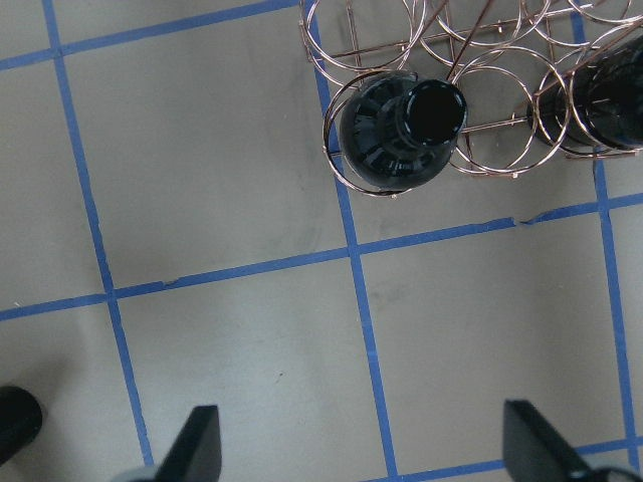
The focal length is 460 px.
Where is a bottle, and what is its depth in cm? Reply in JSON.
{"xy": [403, 121], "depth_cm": 18.6}
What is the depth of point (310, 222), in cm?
44.6
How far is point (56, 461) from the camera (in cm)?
48.2
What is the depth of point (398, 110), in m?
0.190
